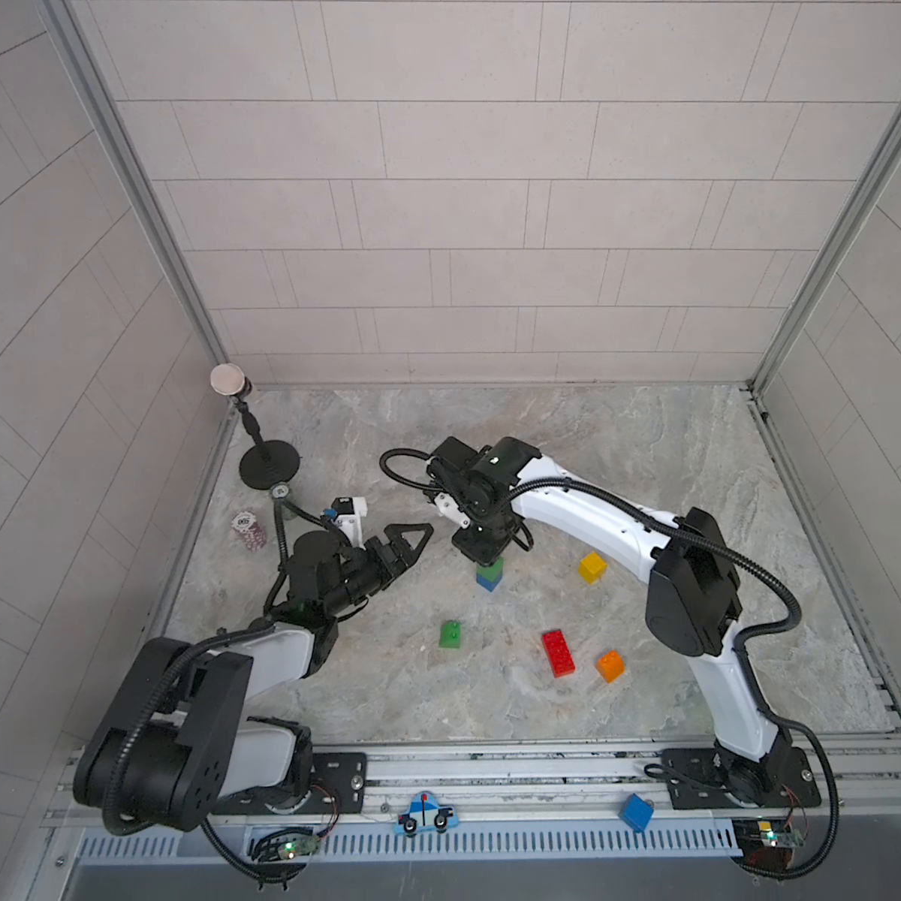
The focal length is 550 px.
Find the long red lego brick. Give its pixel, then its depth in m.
(555, 644), 0.831 m
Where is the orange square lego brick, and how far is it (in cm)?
(612, 666), 82.2 cm
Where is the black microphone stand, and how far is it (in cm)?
(272, 465), 106.0 cm
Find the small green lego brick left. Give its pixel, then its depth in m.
(450, 635), 0.846 m
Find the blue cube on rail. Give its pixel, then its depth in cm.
(636, 812), 69.9 cm
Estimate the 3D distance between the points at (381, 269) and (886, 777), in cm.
109.9
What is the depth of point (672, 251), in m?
1.004
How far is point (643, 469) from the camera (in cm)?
107.5
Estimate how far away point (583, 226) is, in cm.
96.8
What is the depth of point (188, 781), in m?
0.411
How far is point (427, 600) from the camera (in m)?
0.902
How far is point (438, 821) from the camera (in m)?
0.688
